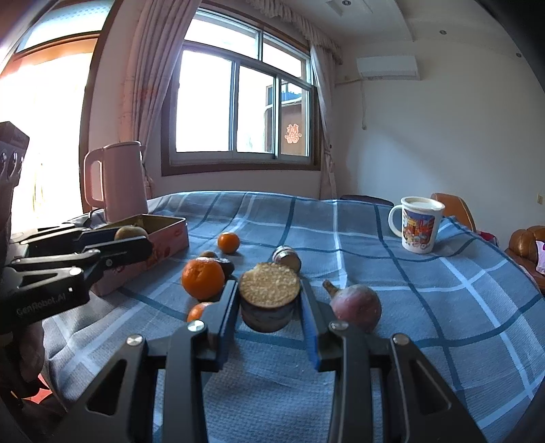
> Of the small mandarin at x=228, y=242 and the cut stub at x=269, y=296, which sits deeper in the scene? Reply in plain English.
The small mandarin is the farther one.
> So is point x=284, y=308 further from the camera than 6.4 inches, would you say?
No
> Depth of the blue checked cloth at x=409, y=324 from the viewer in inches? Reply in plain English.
6.3 inches or so.
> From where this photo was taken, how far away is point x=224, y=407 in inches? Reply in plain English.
Somewhere near 3.9 inches.
